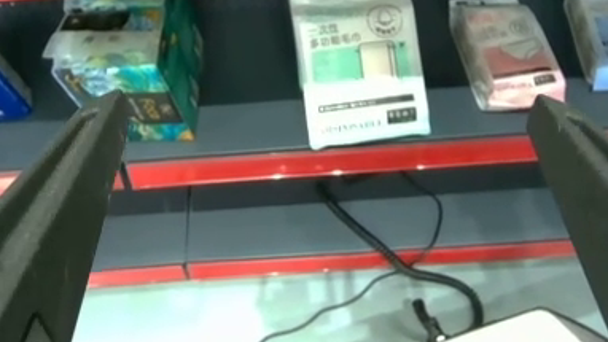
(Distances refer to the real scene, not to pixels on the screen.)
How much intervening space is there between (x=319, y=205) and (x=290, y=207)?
0.194ft

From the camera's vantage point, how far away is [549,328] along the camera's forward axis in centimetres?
92.3

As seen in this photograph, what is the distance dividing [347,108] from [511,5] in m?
0.335

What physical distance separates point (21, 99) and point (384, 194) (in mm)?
696

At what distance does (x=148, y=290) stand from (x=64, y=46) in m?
0.671

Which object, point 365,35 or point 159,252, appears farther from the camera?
point 159,252

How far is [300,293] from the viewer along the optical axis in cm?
112.0

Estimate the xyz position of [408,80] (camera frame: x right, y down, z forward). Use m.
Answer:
(0.147, -0.128, 0.733)

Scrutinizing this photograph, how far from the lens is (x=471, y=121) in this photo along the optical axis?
763 mm

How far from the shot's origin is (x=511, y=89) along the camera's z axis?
2.470 ft

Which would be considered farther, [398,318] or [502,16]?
[398,318]

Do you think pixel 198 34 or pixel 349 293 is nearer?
pixel 198 34

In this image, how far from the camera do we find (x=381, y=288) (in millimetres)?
1113

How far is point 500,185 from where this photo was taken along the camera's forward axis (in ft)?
3.605

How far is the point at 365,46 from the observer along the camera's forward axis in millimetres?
731

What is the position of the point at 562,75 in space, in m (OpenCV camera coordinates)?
(0.398, -0.147, 0.804)

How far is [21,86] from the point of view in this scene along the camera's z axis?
2.624ft

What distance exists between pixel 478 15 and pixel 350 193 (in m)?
0.448

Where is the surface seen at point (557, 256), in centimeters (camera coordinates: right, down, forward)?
(53.6, 18.0, 113.0)

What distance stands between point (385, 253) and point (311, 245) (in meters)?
0.147

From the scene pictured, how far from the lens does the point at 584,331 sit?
0.923 m
